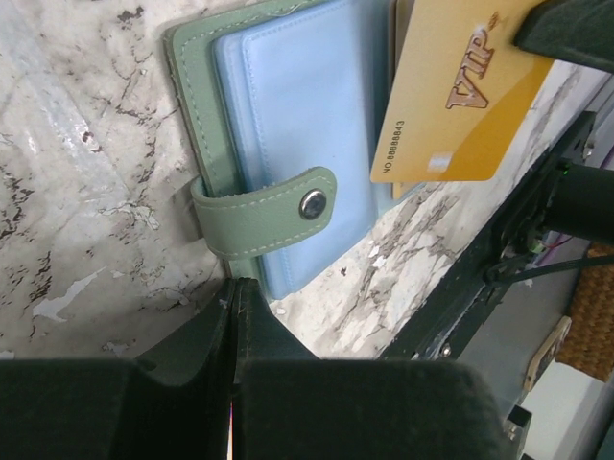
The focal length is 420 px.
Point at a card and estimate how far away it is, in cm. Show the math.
Pixel: (467, 81)
Edge pixels: (391, 91), (537, 91)
Size in pixels = 537 - 391 = 146 px
Actual size ~ 5.5 cm
Distance from the camera = focal length * actual size / size in pixels = 420 * 5.5 / 146 = 15.8 cm
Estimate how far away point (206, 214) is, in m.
0.12
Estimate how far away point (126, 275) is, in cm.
12.2
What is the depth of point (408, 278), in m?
0.26
